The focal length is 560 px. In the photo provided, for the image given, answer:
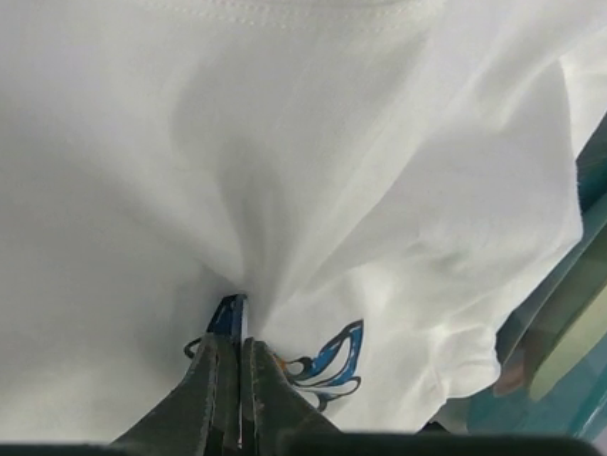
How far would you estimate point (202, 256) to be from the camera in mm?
144

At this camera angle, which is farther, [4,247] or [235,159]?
[235,159]

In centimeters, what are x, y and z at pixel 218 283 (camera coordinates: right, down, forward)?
(-2.4, 1.6, 15.5)

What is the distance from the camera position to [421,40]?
0.119 meters

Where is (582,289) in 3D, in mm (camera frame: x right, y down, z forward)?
(171, 38, 358)

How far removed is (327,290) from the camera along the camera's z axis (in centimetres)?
18.0

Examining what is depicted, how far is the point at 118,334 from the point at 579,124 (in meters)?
0.206

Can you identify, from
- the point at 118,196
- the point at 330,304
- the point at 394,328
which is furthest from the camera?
the point at 394,328

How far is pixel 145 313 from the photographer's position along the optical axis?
0.474 feet

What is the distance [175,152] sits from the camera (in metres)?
0.123

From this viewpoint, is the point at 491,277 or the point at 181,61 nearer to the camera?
the point at 181,61

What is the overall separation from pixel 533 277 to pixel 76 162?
0.178 meters

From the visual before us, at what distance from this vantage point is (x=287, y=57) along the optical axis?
4.70 inches

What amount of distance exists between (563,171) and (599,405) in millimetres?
163

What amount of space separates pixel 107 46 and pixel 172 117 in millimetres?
21

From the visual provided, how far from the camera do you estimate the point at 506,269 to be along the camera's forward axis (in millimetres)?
206

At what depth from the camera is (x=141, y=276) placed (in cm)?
13.6

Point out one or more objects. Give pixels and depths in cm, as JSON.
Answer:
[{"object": "brooch", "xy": [228, 313], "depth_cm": 16.2}]
